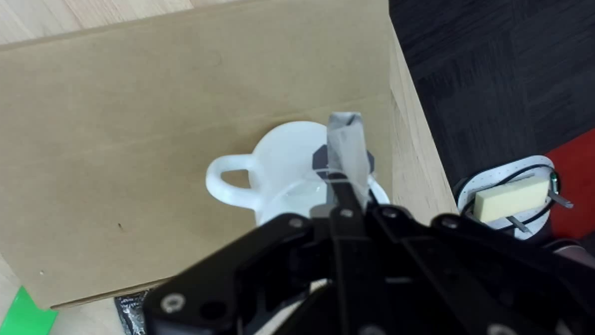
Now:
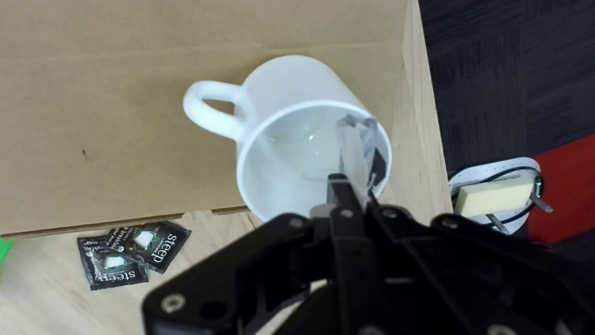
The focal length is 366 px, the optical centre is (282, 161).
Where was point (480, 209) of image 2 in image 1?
[499, 212]
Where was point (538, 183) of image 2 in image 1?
[554, 179]
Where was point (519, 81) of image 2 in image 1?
[518, 82]
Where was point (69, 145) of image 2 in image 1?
[106, 221]
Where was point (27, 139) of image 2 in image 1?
[70, 220]
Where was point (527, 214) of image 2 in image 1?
[548, 212]
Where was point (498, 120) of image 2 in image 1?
[503, 122]
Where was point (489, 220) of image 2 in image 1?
[510, 222]
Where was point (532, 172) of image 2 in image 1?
[546, 169]
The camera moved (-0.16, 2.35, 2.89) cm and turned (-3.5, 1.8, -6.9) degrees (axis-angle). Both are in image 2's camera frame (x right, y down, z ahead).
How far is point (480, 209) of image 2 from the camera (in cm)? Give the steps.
Match in image 1: (499, 212)
Lens distortion: small
Without the rotation = (499, 212) rotated by (3.5, -1.8, 6.9) degrees = (476, 213)
Shift in x = 476 − 480 = -4 px, too small to triangulate
Depth ≈ 155.5 cm
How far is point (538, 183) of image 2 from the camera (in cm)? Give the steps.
Match in image 1: (554, 179)
Lens distortion: small
Without the rotation = (554, 179) rotated by (3.5, -1.8, 6.9) degrees = (533, 188)
Shift in x = 533 − 538 = -5 px, too small to triangulate
Depth ≈ 158.8 cm
